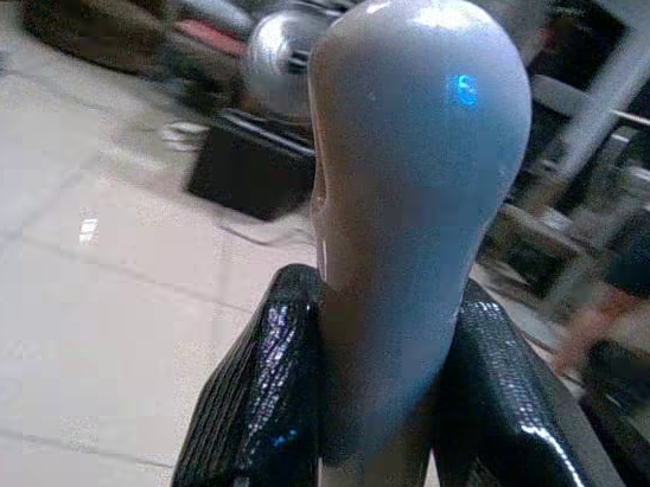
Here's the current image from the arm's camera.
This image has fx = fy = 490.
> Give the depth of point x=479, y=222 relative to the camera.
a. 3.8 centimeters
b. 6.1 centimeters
b. 6.1 centimeters
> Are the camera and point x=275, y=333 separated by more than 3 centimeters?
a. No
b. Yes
b. Yes
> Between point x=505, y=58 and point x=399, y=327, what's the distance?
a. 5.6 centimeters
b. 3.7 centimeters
b. 3.7 centimeters
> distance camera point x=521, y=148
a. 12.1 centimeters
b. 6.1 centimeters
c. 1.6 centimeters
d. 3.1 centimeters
b. 6.1 centimeters
